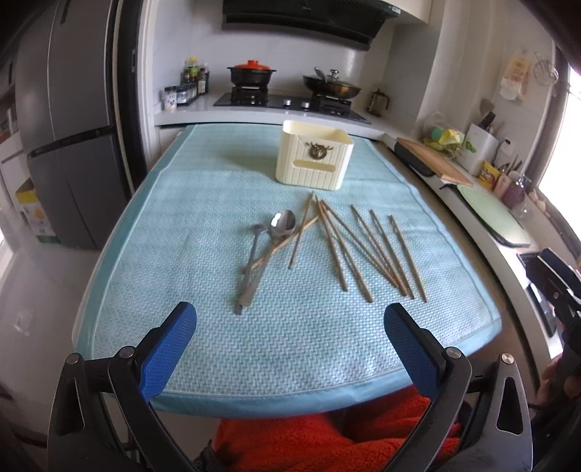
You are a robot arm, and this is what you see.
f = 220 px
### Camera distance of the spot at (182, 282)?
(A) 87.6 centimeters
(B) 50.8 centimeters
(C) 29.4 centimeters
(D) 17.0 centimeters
(C)

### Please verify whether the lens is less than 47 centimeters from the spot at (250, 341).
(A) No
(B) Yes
(B)

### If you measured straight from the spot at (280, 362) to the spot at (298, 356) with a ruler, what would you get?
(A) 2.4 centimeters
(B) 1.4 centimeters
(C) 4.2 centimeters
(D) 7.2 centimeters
(A)

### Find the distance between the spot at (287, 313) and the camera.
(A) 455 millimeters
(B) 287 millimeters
(B)

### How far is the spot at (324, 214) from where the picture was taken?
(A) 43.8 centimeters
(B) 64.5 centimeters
(A)

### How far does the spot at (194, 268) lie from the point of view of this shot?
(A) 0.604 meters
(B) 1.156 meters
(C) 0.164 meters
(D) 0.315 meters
(D)

